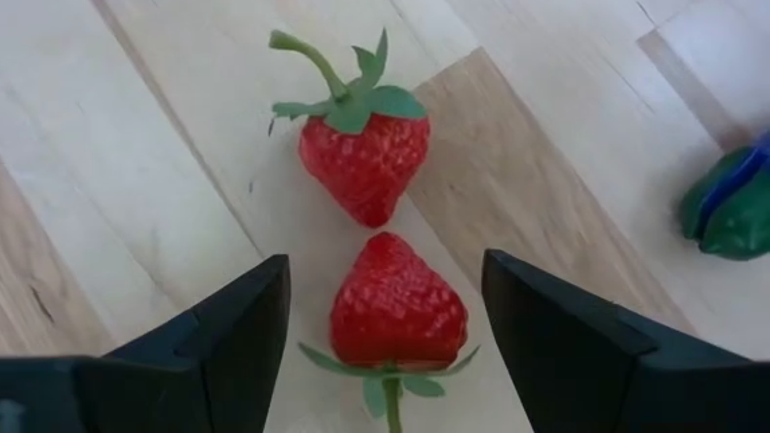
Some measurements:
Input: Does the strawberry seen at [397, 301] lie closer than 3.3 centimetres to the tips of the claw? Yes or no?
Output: Yes
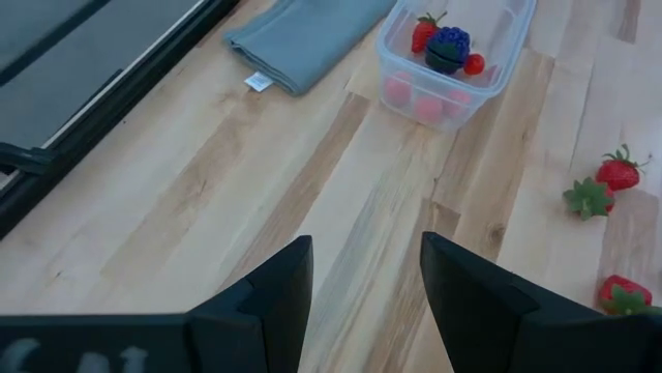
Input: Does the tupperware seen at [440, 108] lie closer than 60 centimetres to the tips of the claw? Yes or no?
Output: Yes
